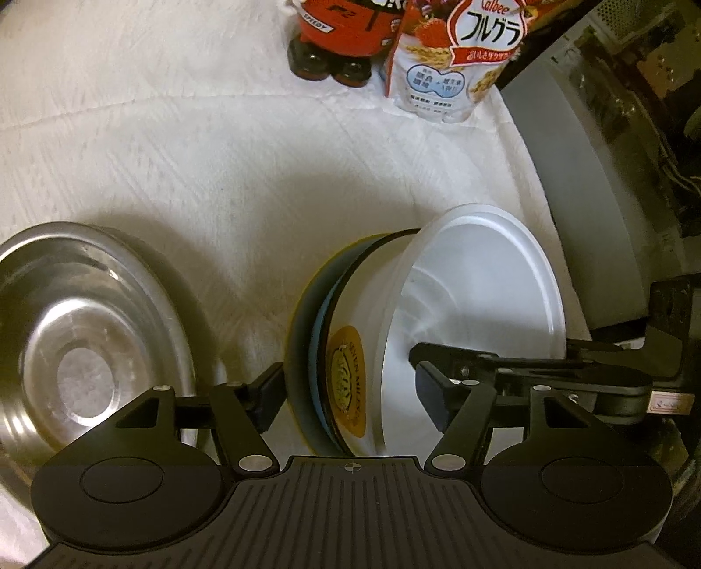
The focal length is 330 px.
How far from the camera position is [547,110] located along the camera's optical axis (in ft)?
0.992

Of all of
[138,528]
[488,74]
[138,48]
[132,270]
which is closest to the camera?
[138,528]

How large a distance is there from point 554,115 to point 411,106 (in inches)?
6.97

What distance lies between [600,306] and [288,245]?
0.312 metres

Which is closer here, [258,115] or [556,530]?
[556,530]

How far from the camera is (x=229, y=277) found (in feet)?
0.702

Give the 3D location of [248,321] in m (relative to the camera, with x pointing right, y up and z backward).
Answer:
(-0.069, -0.023, -0.211)

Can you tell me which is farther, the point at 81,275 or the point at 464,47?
the point at 464,47

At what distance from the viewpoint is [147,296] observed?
0.140 metres

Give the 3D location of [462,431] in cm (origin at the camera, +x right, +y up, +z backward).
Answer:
(2.7, -3.5, -7.1)

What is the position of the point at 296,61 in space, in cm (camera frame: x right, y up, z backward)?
(-5.6, 22.8, -27.3)

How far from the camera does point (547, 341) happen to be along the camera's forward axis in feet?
0.521

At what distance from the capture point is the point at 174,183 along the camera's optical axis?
0.214 m

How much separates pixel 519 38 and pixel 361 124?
0.217m

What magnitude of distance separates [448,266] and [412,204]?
0.130m

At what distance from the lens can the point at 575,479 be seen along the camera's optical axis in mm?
46

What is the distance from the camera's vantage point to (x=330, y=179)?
26.3 centimetres

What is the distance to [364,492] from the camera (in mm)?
52

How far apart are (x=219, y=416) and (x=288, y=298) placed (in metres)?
0.150

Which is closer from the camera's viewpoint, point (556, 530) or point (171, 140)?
point (556, 530)

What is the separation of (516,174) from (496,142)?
0.053 metres

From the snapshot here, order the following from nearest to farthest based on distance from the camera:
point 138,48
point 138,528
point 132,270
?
point 138,528 < point 132,270 < point 138,48

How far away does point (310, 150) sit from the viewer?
0.263 metres
